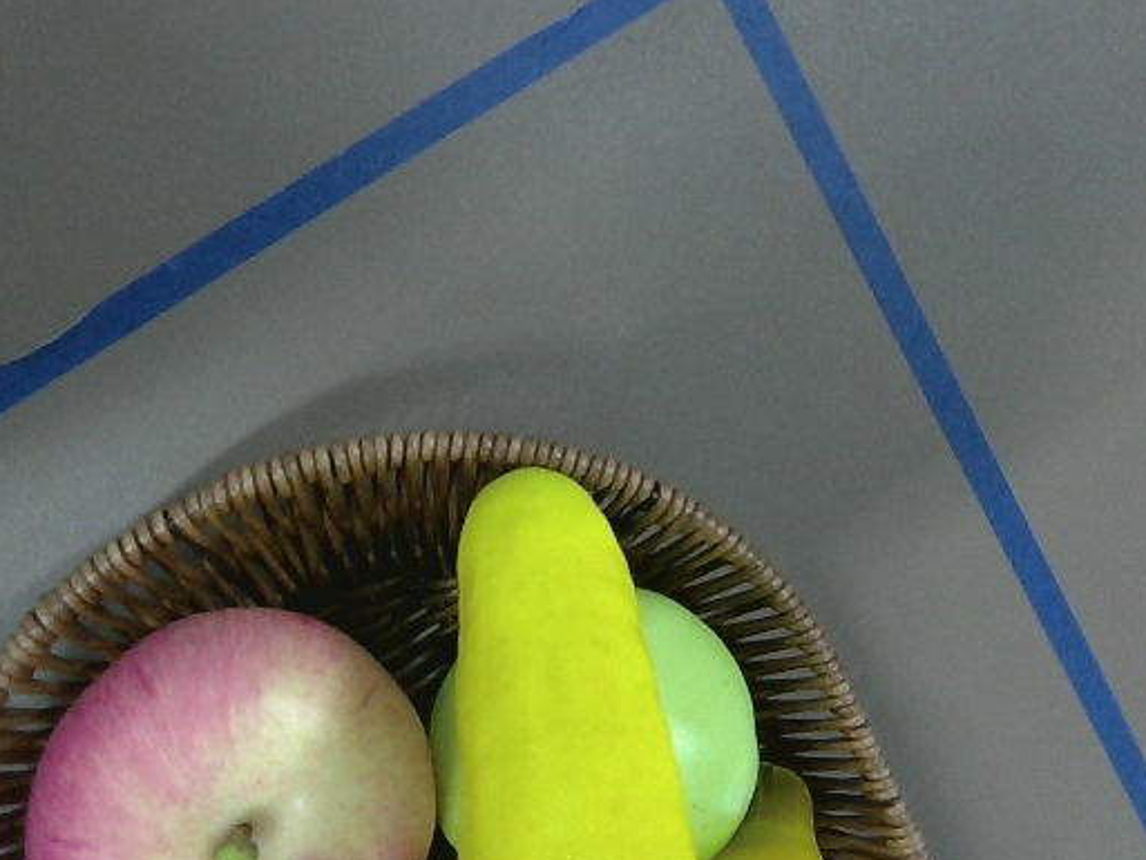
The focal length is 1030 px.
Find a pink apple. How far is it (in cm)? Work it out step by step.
Position in the image: (231, 787)
Edge pixels: (32, 786), (432, 786)
Apparent span = 432 - 32 = 400 px
True span ≈ 7.9 cm
Depth = focal length × true span / apparent span = 1030 × 7.9 / 400 = 20.3 cm
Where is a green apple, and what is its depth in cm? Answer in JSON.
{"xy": [718, 715], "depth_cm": 22.3}
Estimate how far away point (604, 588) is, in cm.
19.0
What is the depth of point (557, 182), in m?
0.266
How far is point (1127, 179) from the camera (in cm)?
29.0
